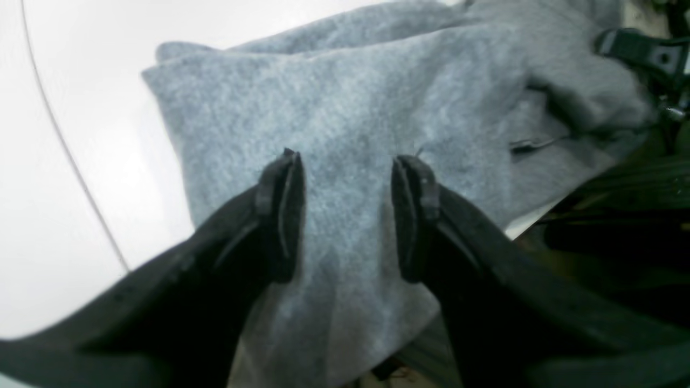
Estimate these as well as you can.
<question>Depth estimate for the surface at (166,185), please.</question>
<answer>about 5.5 in</answer>
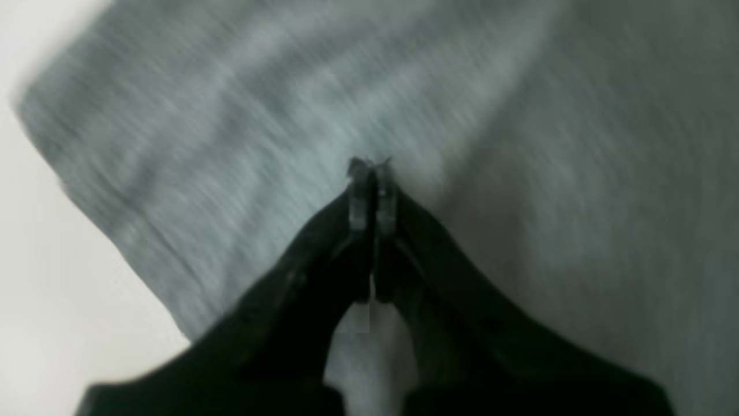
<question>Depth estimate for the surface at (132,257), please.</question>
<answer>about 6.9 in</answer>
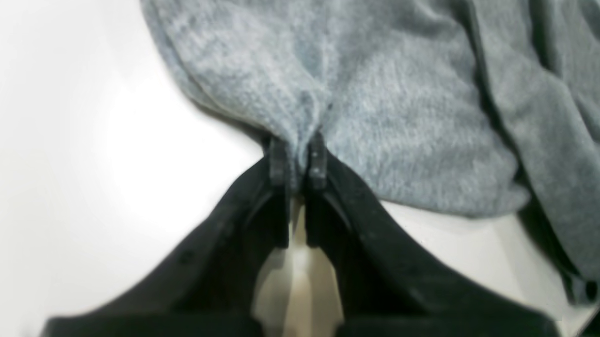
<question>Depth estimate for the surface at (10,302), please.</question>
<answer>about 3.6 in</answer>
